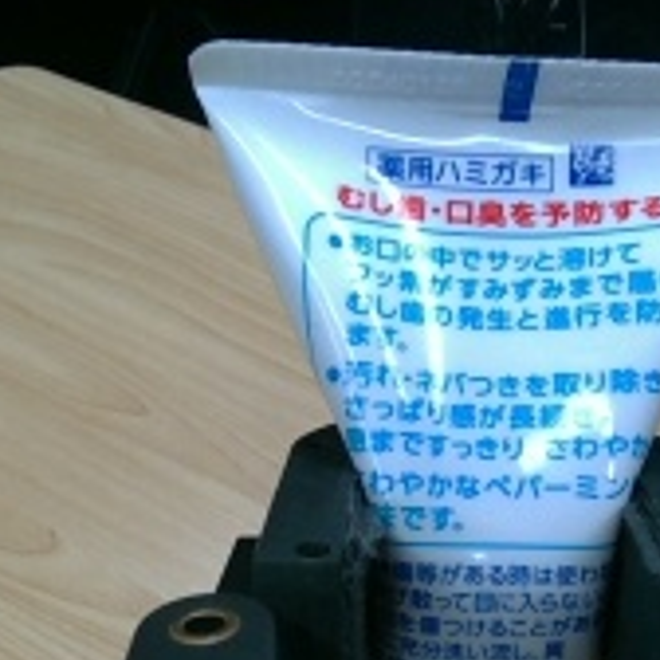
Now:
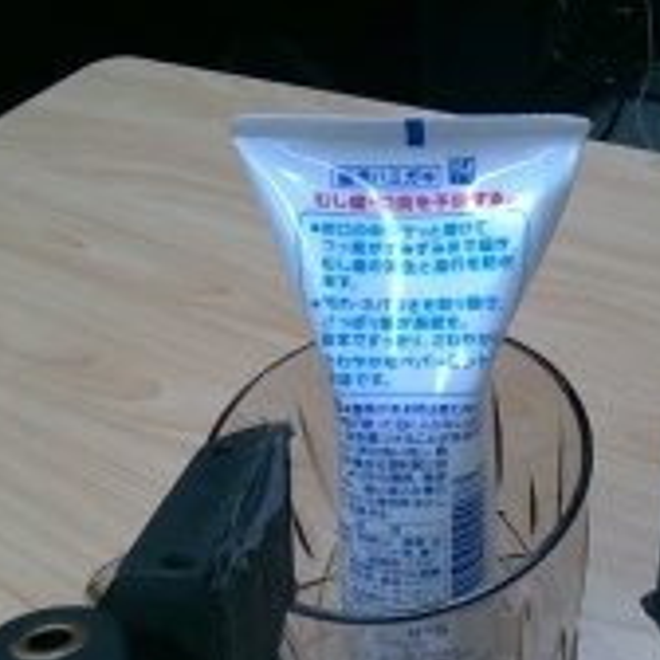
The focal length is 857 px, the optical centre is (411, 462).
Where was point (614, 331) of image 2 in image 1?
hidden
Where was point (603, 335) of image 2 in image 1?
hidden
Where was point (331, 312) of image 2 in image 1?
moved
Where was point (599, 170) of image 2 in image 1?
hidden
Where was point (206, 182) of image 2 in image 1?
[123, 255]
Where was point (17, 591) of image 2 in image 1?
out of view
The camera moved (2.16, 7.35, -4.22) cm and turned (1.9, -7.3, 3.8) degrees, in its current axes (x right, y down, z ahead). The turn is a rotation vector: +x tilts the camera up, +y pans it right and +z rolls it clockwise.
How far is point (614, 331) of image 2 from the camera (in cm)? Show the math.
Match in image 1: hidden, so can't triangulate
Depth by eye ≈ 32.9 cm
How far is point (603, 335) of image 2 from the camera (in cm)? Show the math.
Match in image 1: hidden, so can't triangulate
Depth by eye ≈ 32.9 cm
